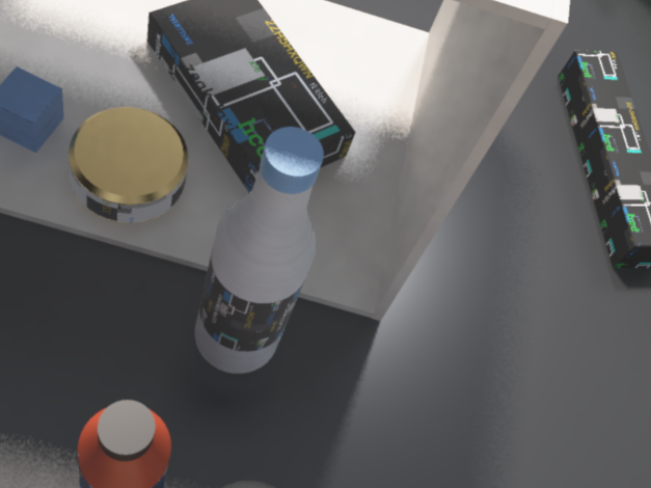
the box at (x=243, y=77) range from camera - 72 cm
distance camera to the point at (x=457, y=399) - 67 cm
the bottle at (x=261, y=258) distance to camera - 52 cm
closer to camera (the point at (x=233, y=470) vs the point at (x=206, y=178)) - The point at (x=233, y=470)
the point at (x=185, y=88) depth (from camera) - 74 cm
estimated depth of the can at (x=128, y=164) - 66 cm
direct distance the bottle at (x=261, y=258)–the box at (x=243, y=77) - 25 cm
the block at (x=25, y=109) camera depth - 66 cm
